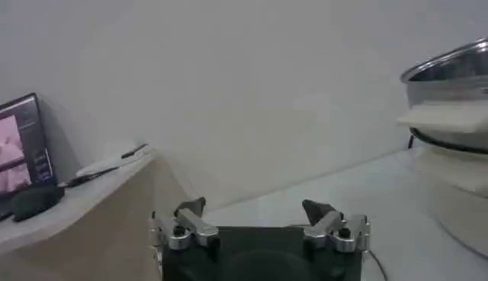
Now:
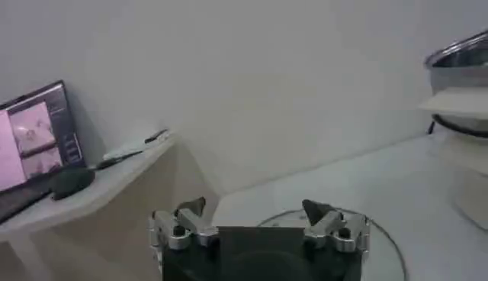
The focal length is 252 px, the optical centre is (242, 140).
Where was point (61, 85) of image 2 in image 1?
[33, 98]
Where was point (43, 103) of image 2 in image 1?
[13, 117]
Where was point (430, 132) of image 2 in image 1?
[409, 146]
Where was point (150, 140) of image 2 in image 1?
[127, 155]
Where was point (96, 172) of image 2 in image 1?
[66, 189]
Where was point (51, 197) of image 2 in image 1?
[12, 219]
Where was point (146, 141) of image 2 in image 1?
[122, 156]
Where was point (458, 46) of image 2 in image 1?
[432, 63]
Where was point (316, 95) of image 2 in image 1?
[298, 109]
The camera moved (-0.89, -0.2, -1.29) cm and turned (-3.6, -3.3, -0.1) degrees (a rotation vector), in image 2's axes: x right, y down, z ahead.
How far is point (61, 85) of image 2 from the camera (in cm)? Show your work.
In image 1: (33, 98)
Lens distortion: small
With the camera's turn undone = (33, 98) rotated by (3.6, 3.3, 0.1) degrees = (54, 83)
Shift in x = 54 - 61 = -7 px, too small to triangulate
Depth by eye ≈ 67.1 cm
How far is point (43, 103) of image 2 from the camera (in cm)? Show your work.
In image 1: (13, 117)
Lens distortion: small
With the camera's turn undone = (13, 117) rotated by (3.6, 3.3, 0.1) degrees = (37, 102)
Shift in x = 37 - 43 = -6 px, too small to triangulate
Depth by eye ≈ 68.0 cm
